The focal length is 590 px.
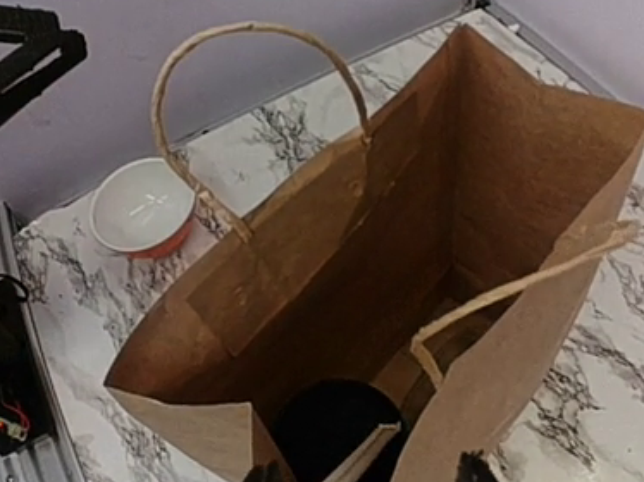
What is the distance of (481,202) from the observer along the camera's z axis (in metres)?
0.39

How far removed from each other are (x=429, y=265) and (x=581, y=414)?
0.677 ft

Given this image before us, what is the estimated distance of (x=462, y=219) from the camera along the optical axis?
1.349 feet

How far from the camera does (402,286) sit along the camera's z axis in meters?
0.40

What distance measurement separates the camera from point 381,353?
454mm

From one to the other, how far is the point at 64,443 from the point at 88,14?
0.44 meters

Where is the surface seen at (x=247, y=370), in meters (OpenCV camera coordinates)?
(-0.036, 0.063, 0.283)

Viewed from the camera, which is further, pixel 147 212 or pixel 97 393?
pixel 147 212

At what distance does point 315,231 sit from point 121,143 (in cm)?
52.7

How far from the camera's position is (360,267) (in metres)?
0.33

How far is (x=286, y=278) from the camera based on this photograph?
27.6 cm

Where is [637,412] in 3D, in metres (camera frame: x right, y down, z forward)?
(0.279, 0.159, 0.467)

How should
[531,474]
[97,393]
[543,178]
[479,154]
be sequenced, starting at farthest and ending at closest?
[97,393]
[531,474]
[479,154]
[543,178]

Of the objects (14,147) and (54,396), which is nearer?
(54,396)

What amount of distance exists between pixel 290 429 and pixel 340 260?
0.328 feet

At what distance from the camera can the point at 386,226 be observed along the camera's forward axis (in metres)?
0.33

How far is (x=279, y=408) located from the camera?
0.33 metres

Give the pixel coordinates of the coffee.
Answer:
(324,432)
